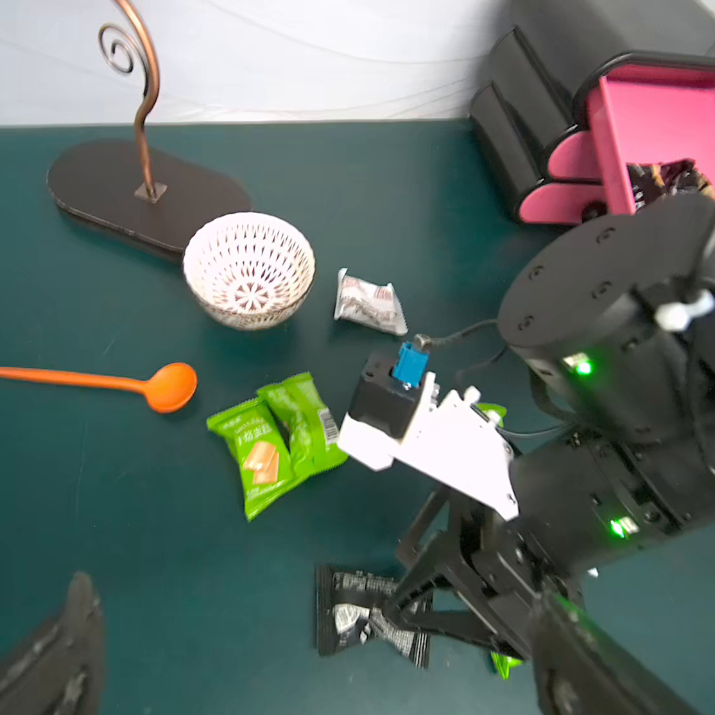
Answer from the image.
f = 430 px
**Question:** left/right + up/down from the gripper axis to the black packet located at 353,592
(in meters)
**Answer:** 0.024 m to the right and 0.179 m down

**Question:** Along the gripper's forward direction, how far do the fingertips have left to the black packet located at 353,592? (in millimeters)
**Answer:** 144 mm

